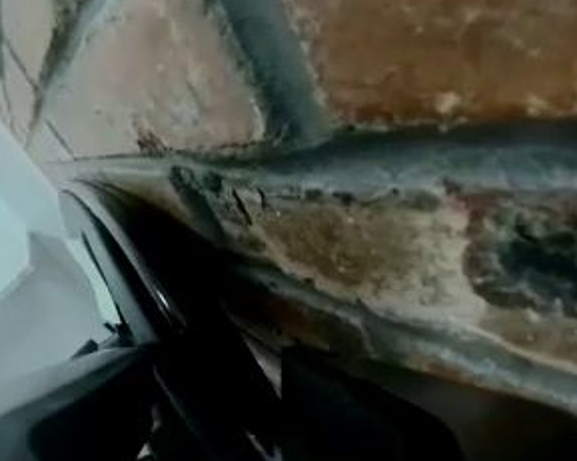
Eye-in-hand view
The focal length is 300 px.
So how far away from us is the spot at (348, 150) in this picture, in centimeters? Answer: Roughly 5.0 cm
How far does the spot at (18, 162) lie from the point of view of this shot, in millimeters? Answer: Roughly 799 mm
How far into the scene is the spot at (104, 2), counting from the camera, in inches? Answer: Roughly 2.0 in
